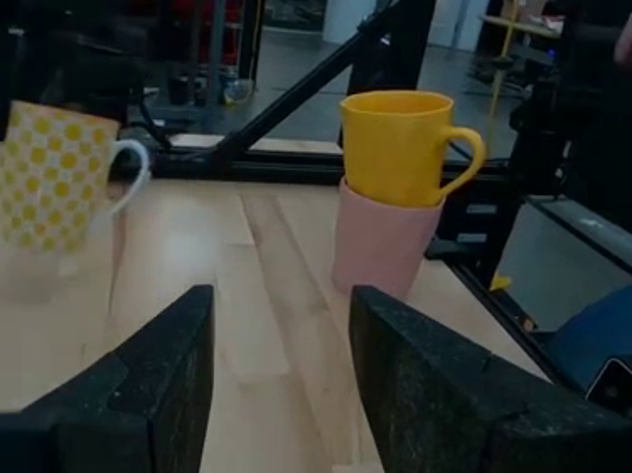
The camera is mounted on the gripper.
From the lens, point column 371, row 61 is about 77.9 cm away.
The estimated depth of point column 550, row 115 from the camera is 78.7 cm.
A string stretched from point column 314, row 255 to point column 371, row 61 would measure 35.4 cm.
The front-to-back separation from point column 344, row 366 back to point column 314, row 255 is 14.5 cm.
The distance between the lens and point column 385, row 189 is 45.3 cm.
